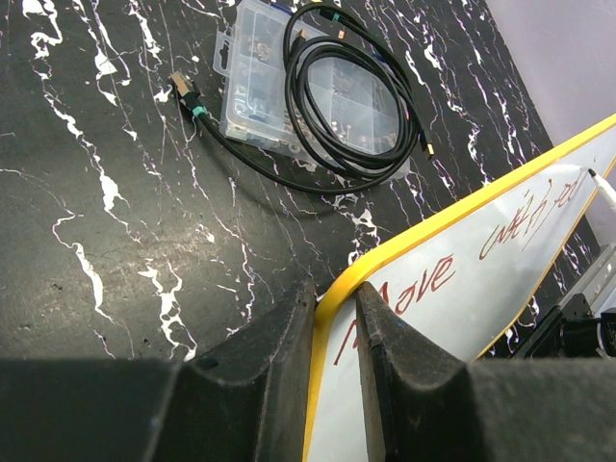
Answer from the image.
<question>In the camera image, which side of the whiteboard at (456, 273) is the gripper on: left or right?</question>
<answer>Left</answer>
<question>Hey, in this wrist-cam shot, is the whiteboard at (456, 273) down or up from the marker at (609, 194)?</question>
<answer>Down</answer>
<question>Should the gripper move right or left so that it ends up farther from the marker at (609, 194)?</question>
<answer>Left</answer>
